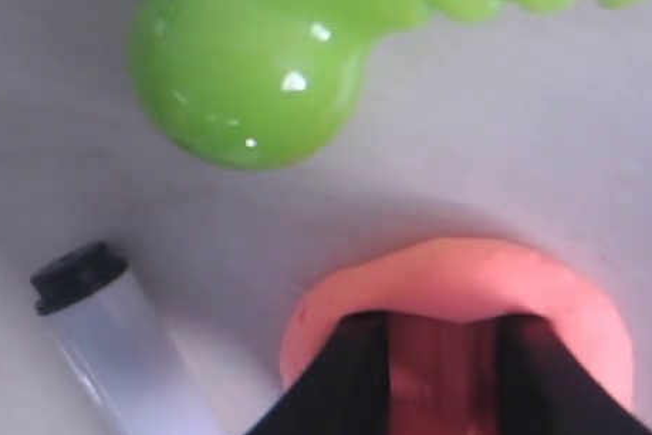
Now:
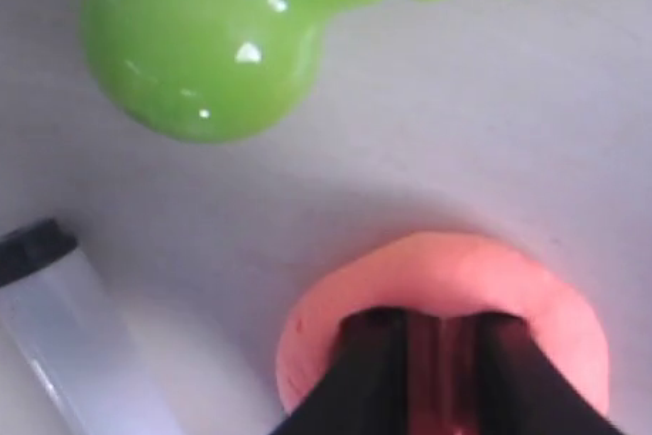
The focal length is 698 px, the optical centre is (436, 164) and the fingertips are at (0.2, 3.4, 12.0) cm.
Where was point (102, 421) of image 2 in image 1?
[144, 425]
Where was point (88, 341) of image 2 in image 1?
[137, 358]
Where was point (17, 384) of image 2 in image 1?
[67, 394]
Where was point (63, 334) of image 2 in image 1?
[112, 351]
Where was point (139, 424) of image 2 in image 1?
[180, 425]
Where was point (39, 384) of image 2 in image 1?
[87, 396]
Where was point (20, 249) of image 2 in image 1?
[73, 274]
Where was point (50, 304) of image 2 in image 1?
[102, 325]
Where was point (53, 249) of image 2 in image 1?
[104, 273]
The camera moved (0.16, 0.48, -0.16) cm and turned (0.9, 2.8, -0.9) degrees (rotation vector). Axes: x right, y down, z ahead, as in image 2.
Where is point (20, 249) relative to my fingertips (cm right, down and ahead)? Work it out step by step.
In image 1: (73, 274)
Lens distortion: small
Without the rotation = (73, 274) rotated by (-0.9, -2.8, 0.9) degrees = (26, 282)
Disparity in y = 282 − 249 = 33 px
Pixels from centre = 282 − 164 = 118 px
Depth = (focal length × move down − pixels from centre × move ahead) / disparity = (698 × 0.48 − 118 × (-0.16)) / 33 = (335.04 − (-18.88)) / 33 = 353.92 / 33 = 10.7 cm
Right of the camera = (x − centre x) × depth / focal length = (20 − 436) × 10.7 / 698 = -6.4 cm
Down from the camera = (y − centre y) × depth / focal length = (249 − 164) × 10.7 / 698 = 1.3 cm
Offset = (right, down, depth) − fingertips = (-6.4, 1.3, 10.7) − (0.2, 3.4, 12.0) = (-6.6, -2.1, -1.3) cm
Would closing now pinch that exact spot? no
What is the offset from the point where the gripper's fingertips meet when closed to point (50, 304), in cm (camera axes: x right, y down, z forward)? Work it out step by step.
In image 1: (102, 325)
Lens distortion: small
Without the rotation = (102, 325) rotated by (-0.9, -2.8, 0.9) degrees = (55, 335)
Disparity in y = 335 − 304 = 31 px
Pixels from centre = 335 − 164 = 171 px
Depth = (focal length × move down − pixels from centre × move ahead) / disparity = (698 × 0.48 − 171 × (-0.16)) / 31 = (335.04 − (-27.36)) / 31 = 362.4 / 31 = 11.7 cm
Right of the camera = (x − centre x) × depth / focal length = (50 − 436) × 11.7 / 698 = -6.5 cm
Down from the camera = (y − centre y) × depth / focal length = (304 − 164) × 11.7 / 698 = 2.3 cm
Offset = (right, down, depth) − fingertips = (-6.5, 2.3, 11.7) − (0.2, 3.4, 12.0) = (-6.7, -1.1, -0.3) cm
Would closing now pinch that exact spot? no
